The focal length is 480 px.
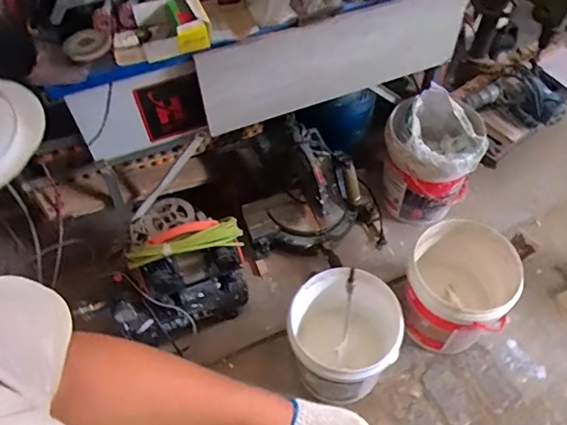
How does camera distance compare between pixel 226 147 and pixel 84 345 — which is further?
pixel 226 147

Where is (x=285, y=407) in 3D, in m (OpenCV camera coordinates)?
(0.002, 0.208, 0.516)

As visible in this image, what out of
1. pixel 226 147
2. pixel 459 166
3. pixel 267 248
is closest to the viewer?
pixel 459 166

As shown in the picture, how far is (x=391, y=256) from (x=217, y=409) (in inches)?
57.81

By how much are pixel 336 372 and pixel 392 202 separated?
77.8cm

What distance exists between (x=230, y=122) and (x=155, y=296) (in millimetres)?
543

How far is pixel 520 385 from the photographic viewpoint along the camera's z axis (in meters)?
1.564

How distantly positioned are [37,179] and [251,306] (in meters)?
0.829

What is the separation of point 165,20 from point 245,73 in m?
0.232

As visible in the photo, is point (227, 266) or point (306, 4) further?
point (227, 266)

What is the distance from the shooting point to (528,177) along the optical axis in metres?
2.106

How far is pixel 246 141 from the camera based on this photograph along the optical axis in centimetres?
202.6

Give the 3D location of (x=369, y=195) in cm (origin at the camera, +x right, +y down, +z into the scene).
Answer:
(32.6, -6.4, 181.7)

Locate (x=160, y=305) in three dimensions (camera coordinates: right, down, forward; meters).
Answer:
(-0.369, 0.279, 1.475)

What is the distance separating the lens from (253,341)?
1.662m

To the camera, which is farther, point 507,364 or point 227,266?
point 507,364

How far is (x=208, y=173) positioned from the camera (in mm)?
1849

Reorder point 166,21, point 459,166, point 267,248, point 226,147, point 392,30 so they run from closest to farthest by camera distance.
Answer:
point 166,21 → point 392,30 → point 459,166 → point 267,248 → point 226,147

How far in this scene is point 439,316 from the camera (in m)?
1.448

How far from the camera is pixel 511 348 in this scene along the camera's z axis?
162.5 centimetres

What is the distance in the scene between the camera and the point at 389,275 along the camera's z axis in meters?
1.936

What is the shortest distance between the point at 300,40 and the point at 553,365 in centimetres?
134.0

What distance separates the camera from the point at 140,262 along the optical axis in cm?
128.6
